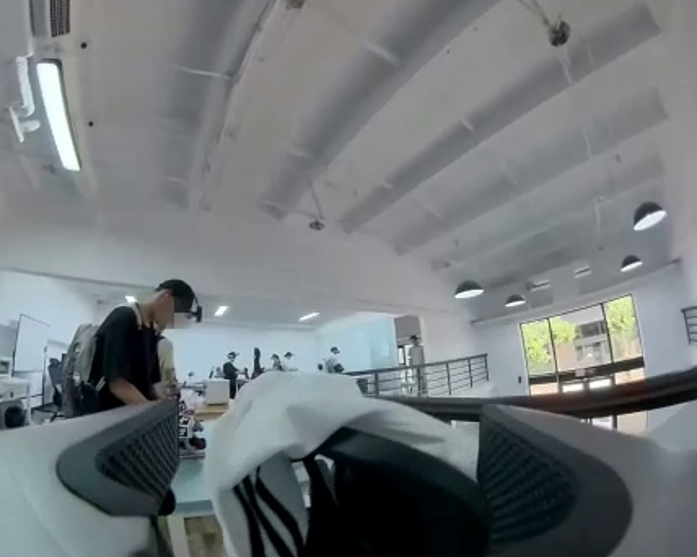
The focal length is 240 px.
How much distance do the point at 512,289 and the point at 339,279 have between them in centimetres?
471.6

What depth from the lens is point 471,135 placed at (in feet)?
9.395

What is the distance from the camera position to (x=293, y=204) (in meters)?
3.643

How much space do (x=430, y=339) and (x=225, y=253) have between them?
4763 mm

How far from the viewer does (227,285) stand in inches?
137.44

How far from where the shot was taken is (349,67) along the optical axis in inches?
77.81

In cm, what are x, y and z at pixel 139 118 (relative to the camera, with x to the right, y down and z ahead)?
(-216.6, -174.4, 180.7)

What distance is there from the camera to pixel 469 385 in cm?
576.9

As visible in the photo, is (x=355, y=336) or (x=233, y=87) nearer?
(x=233, y=87)

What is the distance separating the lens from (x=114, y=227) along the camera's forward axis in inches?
104.80

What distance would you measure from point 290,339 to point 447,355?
152.78 inches

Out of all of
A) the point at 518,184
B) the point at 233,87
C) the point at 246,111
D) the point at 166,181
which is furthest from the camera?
the point at 518,184

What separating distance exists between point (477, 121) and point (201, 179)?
11.978 feet

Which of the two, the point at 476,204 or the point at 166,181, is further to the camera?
the point at 476,204

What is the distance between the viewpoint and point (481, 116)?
2.627 meters

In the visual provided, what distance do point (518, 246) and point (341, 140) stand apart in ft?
15.226

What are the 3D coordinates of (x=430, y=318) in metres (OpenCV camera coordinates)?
(1.972, 0.941, 5.713)

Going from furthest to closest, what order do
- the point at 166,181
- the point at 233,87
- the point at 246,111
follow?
1. the point at 166,181
2. the point at 246,111
3. the point at 233,87

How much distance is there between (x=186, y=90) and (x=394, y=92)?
2.040 m

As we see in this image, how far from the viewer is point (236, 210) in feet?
11.887

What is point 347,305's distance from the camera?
15.087ft

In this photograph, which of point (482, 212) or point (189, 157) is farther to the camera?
point (482, 212)

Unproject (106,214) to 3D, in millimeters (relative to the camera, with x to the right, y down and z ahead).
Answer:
(-3531, -999, 2599)
